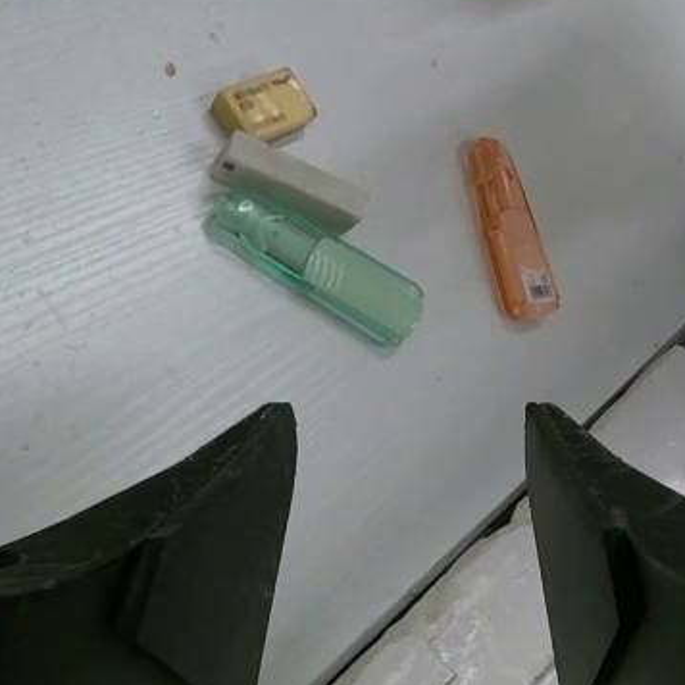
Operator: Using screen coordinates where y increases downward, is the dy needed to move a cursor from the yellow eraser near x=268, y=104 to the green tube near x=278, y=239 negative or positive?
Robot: positive
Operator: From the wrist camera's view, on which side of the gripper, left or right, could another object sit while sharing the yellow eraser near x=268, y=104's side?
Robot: left
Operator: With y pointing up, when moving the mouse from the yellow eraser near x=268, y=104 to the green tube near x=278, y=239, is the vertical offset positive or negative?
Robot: negative
